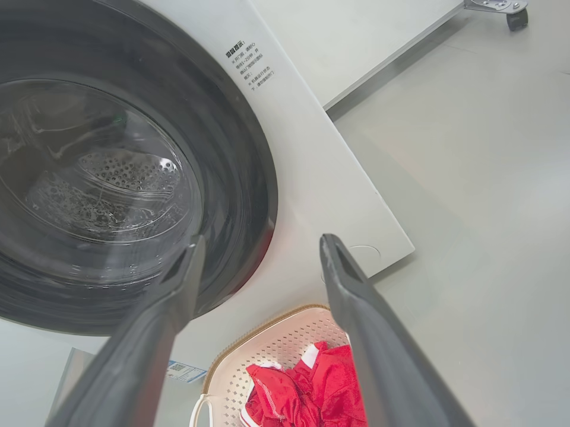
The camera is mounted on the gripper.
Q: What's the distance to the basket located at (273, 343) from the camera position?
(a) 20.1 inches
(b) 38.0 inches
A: a
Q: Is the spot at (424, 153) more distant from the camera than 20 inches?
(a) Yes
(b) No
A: a
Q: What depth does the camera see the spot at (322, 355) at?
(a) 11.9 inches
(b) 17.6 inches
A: b
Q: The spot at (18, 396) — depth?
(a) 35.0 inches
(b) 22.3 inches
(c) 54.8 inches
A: a
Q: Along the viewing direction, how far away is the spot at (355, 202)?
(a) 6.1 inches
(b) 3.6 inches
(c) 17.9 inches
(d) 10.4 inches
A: c
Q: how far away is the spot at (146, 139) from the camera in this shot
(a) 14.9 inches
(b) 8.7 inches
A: a
